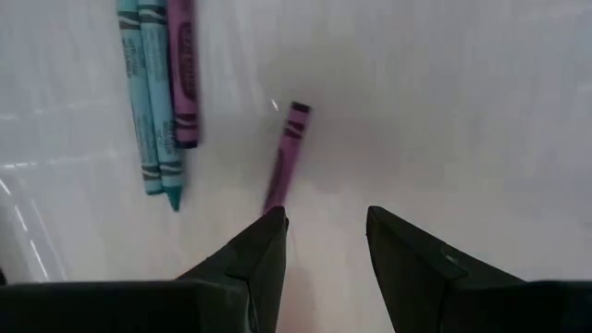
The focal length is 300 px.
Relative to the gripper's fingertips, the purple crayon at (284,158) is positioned 16 mm left, 15 mm up and 28 mm forward.
